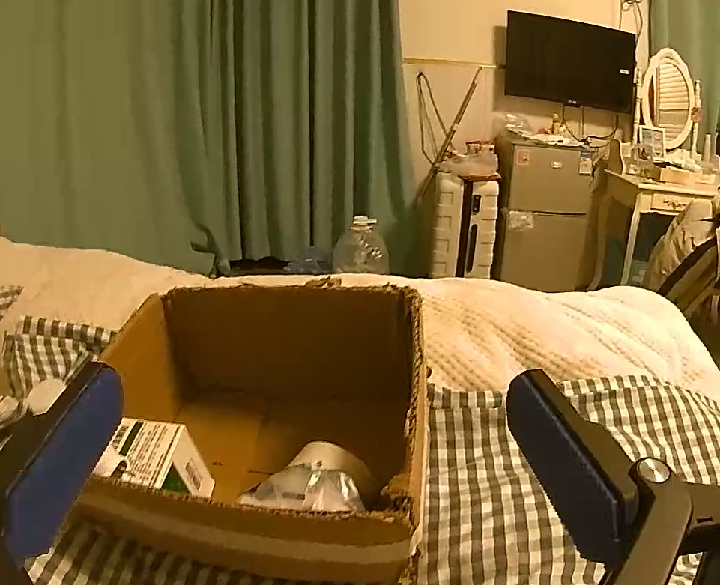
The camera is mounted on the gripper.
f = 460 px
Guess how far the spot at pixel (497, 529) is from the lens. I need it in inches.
13.0
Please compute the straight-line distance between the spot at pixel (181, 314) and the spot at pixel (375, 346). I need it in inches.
7.9
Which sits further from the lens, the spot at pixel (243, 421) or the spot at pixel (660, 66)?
spot at pixel (660, 66)
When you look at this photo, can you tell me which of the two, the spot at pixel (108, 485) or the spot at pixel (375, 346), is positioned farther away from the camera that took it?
spot at pixel (375, 346)
